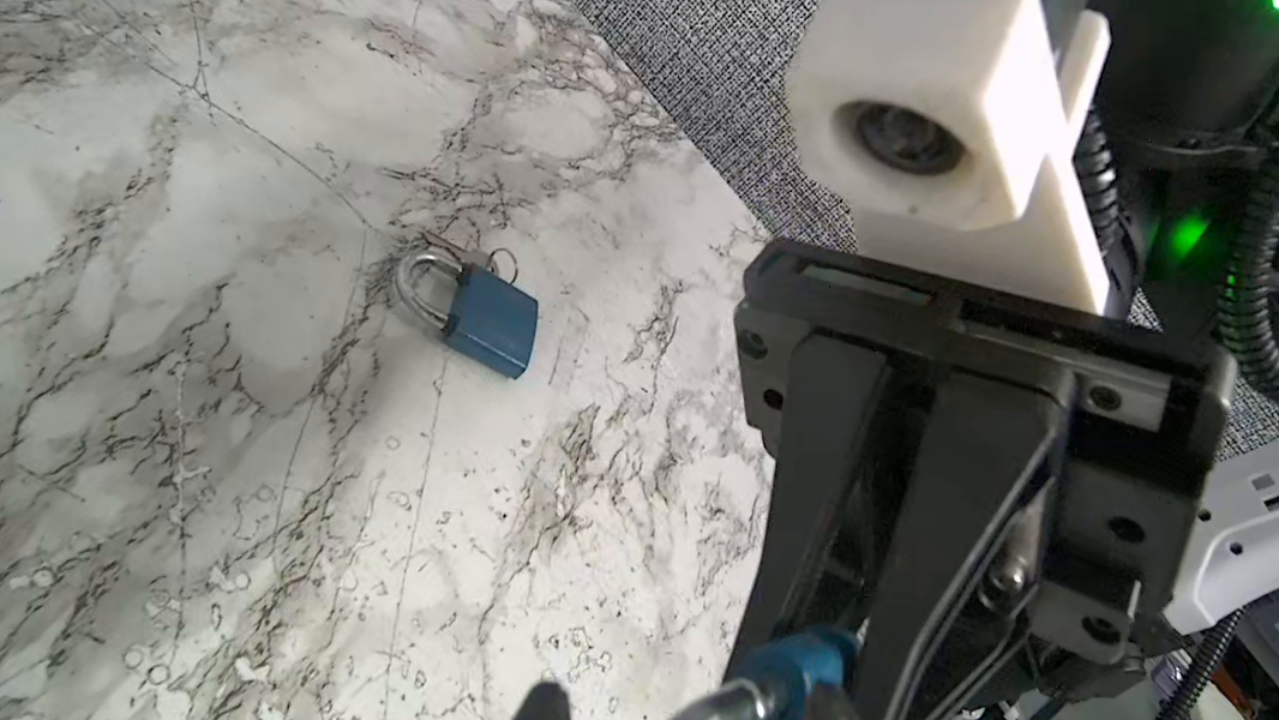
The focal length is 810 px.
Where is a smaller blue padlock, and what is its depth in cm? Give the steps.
Location: (484, 324)
Edge pixels: (400, 260), (532, 348)
Size in the image = sqrt((532 - 400)^2 + (348 - 260)^2) = 159 px
Physical size: about 7.3 cm
Distance from the camera = focal length * physical size / size in the image = 810 * 7.3 / 159 = 37.2 cm
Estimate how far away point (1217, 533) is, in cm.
38.6
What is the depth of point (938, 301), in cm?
16.8
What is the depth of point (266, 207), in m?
0.342
